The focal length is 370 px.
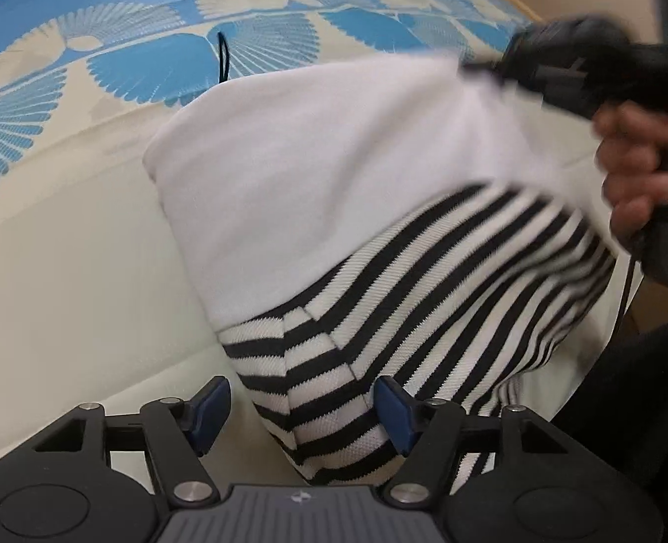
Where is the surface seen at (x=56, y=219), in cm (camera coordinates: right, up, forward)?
(-19.1, 4.0, 20.2)

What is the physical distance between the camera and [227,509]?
0.169ft

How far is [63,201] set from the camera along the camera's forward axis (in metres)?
0.208

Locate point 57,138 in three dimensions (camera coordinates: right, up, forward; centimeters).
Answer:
(-22.6, 11.6, 22.7)

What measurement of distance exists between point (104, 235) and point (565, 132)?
1.994ft

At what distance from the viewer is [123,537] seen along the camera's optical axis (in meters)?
0.040

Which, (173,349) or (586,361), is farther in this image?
(586,361)

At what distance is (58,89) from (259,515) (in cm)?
38.9

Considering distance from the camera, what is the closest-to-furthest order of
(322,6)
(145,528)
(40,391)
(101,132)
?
(145,528) → (40,391) → (101,132) → (322,6)

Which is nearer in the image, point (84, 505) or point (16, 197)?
point (84, 505)

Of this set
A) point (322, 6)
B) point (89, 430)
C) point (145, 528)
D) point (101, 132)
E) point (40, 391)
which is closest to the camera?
point (145, 528)

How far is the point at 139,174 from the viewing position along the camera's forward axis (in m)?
0.235

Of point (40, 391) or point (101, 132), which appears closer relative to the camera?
point (40, 391)

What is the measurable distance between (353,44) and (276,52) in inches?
4.07

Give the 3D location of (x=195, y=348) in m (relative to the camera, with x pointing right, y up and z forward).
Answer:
(-0.079, -0.043, 0.196)

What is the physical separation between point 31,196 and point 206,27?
271mm

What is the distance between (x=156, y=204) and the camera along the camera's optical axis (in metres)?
0.229

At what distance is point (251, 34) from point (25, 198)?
11.42 inches

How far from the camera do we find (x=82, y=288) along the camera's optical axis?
0.632 ft

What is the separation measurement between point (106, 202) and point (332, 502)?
24.4 cm

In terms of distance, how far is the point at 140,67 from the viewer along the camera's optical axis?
0.930 feet

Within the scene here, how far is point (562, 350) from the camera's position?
272mm

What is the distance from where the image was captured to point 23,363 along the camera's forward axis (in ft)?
0.516
